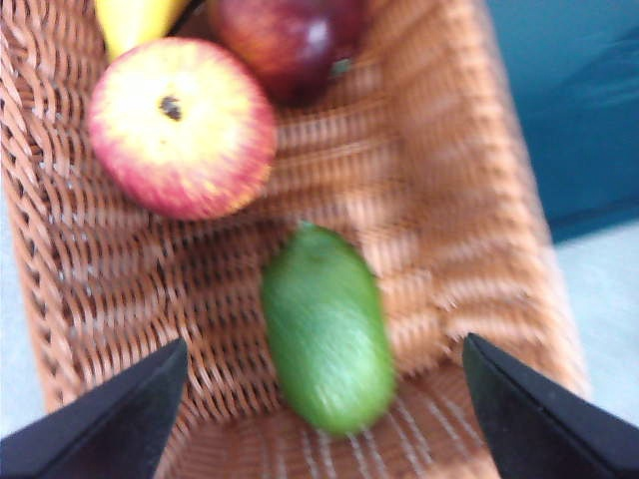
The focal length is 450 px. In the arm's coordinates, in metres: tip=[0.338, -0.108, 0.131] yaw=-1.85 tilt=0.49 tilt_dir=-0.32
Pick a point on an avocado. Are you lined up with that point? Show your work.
Avocado: at (327, 344)
Spot straight below the gripper: (327, 336)
Error right in the image ≈ 0.001 m
Error up in the image ≈ -0.003 m
Image right, in the arm's axes = (cos(yaw), sin(yaw)) = (cos(-1.85), sin(-1.85)) = (-0.276, -0.961)
Image up, in the arm's axes = (-sin(yaw), cos(yaw)) = (0.961, -0.276)
Move = error right × image right + error up × image up = 0.001 × (-0.276, -0.961) + (-0.003) × (0.961, -0.276) = (-0.003, 0.000) m
Goal = tip + move = (0.338, -0.108) + (-0.003, 0.000) = (0.335, -0.108) m
Length of the move = √((-0.003)² + 0.000²) = 0.003 m
Lined up (within 0.02 m)? 0.003 < 0.02, so yes
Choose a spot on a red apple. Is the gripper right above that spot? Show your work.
Red apple: at (181, 128)
Spot straight below the gripper: (327, 336)
Error right in the image ≈ -0.051 m
Error up in the image ≈ 0.074 m
Image right, in the arm's axes = (cos(yaw), sin(yaw)) = (cos(-1.85), sin(-1.85)) = (-0.276, -0.961)
Image up, in the arm's axes = (-sin(yaw), cos(yaw)) = (0.961, -0.276)
Move = error right × image right + error up × image up = -0.051 × (-0.276, -0.961) + 0.074 × (0.961, -0.276) = (0.085, 0.029) m
Goal = tip + move = (0.338, -0.108) + (0.085, 0.029) = (0.423, -0.079) m
Length of the move = √(0.085² + 0.029²) = 0.090 m
Lined up (within 0.02 m)? 0.090 ≥ 0.02, so no
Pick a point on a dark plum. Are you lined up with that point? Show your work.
Dark plum: at (290, 39)
Spot straight below the gripper: (327, 336)
Error right in the image ≈ -0.013 m
Error up in the image ≈ 0.116 m
Image right, in the arm's axes = (cos(yaw), sin(yaw)) = (cos(-1.85), sin(-1.85)) = (-0.276, -0.961)
Image up, in the arm's axes = (-sin(yaw), cos(yaw)) = (0.961, -0.276)
Move = error right × image right + error up × image up = -0.013 × (-0.276, -0.961) + 0.116 × (0.961, -0.276) = (0.115, -0.020) m
Goal = tip + move = (0.338, -0.108) + (0.115, -0.020) = (0.453, -0.128) m
Length of the move = √(0.115² + (-0.020)²) = 0.117 m
Lined up (within 0.02 m)? 0.117 ≥ 0.02, so no
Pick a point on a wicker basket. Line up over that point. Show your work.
Wicker basket: at (469, 248)
Spot straight below the gripper: (327, 336)
Error right in the image ≈ 0.065 m
Error up in the image ≈ 0.036 m
Image right, in the arm's axes = (cos(yaw), sin(yaw)) = (cos(-1.85), sin(-1.85)) = (-0.276, -0.961)
Image up, in the arm's axes = (-sin(yaw), cos(yaw)) = (0.961, -0.276)
Move = error right × image right + error up × image up = 0.065 × (-0.276, -0.961) + 0.036 × (0.961, -0.276) = (0.017, -0.072) m
Goal = tip + move = (0.338, -0.108) + (0.017, -0.072) = (0.355, -0.180) m
Length of the move = √(0.017² + (-0.072)²) = 0.074 m
Already lined up (within 0.02 m)? 0.074 ≥ 0.02, so no
